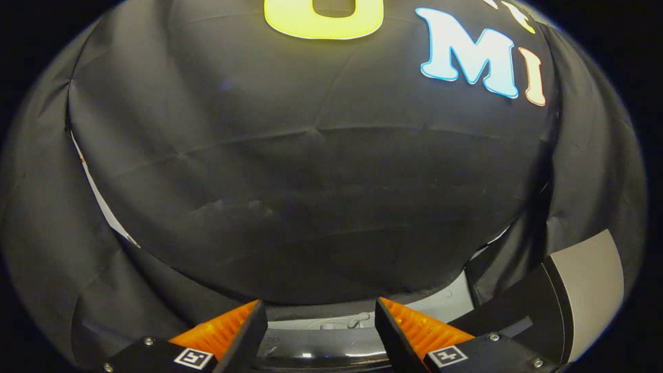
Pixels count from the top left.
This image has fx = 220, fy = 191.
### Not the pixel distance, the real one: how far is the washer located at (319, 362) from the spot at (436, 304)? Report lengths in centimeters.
110.8 cm

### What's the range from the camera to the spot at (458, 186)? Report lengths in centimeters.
69.0 cm

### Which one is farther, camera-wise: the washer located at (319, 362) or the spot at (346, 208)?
the spot at (346, 208)

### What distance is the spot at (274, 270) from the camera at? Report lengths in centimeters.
75.5 cm

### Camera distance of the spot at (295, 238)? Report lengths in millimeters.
697 mm

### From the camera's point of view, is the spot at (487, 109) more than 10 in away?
yes

